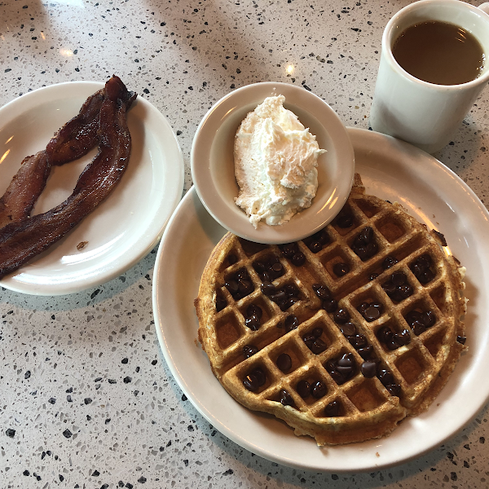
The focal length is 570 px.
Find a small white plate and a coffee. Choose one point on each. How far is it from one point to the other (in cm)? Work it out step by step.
Small white plate: at (222, 162), depth ≈ 41.8 cm
Coffee: at (439, 53), depth ≈ 41.3 cm
Difference across the image ≈ 17.4 cm
Depth difference = 41.8 - 41.3 = 0.5 cm
Straight-line distance = √(difference across the image² + depth difference²) = √(17.4² + 0.5²) = 17.4 cm
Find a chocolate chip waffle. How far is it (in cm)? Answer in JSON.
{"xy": [337, 322], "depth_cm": 39.7}
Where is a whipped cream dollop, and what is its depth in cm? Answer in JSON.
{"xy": [275, 164], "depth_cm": 38.9}
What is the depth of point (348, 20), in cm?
53.0
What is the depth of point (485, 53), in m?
0.40
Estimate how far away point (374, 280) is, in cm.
40.3
